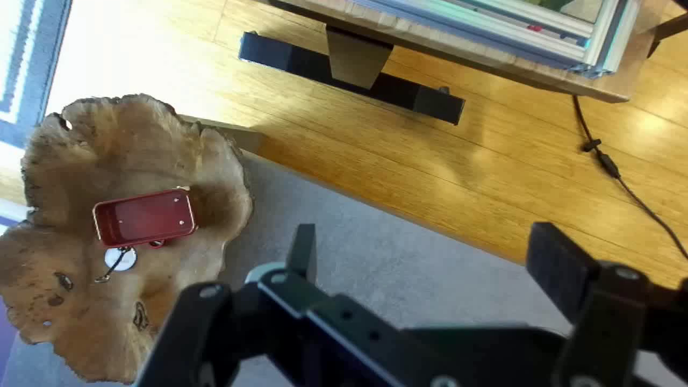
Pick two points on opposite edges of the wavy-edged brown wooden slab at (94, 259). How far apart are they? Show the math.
True size: about 25.6 cm
Opposite edges: (48, 343), (176, 113)
Apparent size = sqrt((176 - 48)^2 + (343 - 113)^2) = 263 px
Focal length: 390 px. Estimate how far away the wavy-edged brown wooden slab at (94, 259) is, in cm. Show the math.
Depth = focal length * true size / apparent size = 390 * 25.6 / 263 = 38.0 cm
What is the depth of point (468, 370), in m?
0.082
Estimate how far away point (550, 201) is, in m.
1.209
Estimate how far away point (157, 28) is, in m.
1.148
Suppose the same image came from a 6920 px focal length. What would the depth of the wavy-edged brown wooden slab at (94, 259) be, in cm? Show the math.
Depth = focal length * true size / apparent size = 6920 * 25.6 / 263 = 673.6 cm
